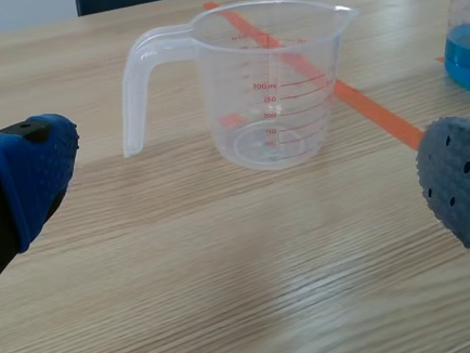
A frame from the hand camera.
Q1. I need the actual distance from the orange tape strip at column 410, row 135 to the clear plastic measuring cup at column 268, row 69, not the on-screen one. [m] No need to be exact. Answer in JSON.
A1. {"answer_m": 0.13}

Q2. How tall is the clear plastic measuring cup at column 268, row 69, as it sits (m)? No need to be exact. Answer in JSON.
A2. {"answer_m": 0.09}

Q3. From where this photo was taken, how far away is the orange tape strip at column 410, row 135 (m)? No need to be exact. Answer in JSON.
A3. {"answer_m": 0.29}

